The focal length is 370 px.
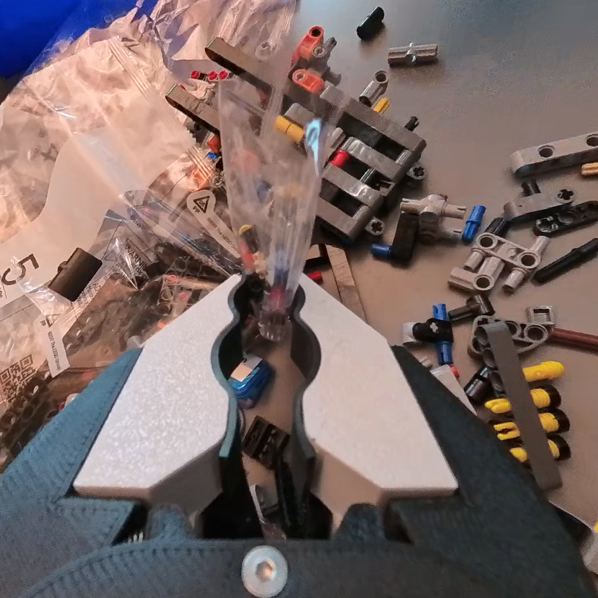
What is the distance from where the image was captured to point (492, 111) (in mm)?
187

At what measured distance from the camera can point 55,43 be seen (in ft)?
0.893

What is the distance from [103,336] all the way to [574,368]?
18.5 centimetres

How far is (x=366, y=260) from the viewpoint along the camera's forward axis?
6.94 inches

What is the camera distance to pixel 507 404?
129 mm

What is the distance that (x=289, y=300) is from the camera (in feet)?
0.393

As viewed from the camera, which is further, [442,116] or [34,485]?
[442,116]

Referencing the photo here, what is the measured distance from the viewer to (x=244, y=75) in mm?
186

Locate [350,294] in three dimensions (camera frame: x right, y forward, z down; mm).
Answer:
(21, 165, -2)

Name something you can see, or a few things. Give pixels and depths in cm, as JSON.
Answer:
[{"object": "grey table", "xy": [497, 28], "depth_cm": 20.5}]

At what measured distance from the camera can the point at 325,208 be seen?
0.551 ft

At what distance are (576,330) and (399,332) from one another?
0.060 metres

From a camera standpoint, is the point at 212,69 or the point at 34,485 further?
the point at 212,69

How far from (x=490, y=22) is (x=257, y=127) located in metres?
0.134

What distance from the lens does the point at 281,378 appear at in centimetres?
16.5

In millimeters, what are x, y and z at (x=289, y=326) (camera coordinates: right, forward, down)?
(-5, 169, 13)

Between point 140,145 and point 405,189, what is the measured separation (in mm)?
129

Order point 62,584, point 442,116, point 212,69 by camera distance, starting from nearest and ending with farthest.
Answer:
point 62,584, point 442,116, point 212,69
